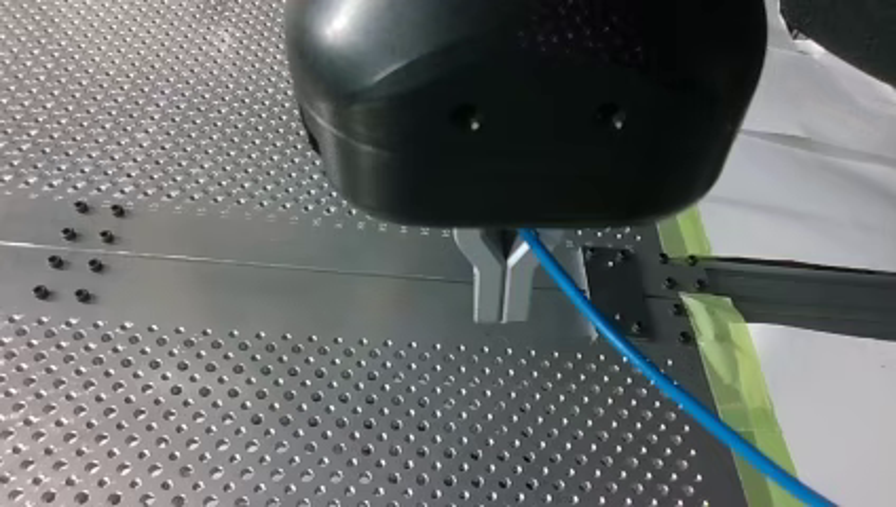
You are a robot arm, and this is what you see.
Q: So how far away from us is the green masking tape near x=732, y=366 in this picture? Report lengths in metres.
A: Seen from the camera, the green masking tape near x=732, y=366 lies at a depth of 0.558 m.
